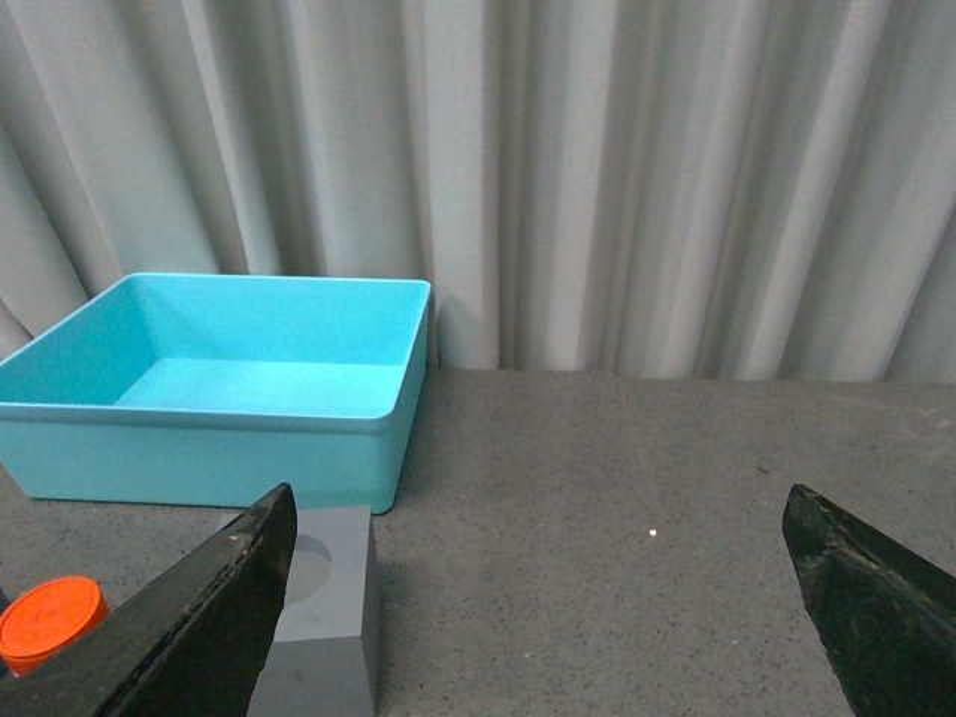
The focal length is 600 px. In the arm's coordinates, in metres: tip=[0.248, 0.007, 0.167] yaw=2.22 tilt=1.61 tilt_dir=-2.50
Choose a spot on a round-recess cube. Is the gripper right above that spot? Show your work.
Round-recess cube: at (321, 628)
Where the gripper would land: below the picture
Offset right in the picture ≈ -0.088 m
Offset up in the picture ≈ 0.119 m
Picture right, in the arm's axes = (cos(yaw), sin(yaw)) = (cos(2.22), sin(2.22)) = (-0.605, 0.797)
Picture up, in the arm's axes = (-sin(yaw), cos(yaw)) = (-0.797, -0.605)
Move = offset right × picture right + offset up × picture up = -0.088 × (-0.605, 0.797) + 0.119 × (-0.797, -0.605) = (-0.042, -0.142) m
Target = tip + move = (0.248, 0.007) + (-0.042, -0.142) = (0.206, -0.135) m
Length of the move = √((-0.042)² + (-0.142)²) = 0.148 m
Lined up (within 0.02 m)? 0.148 ≥ 0.02, so no
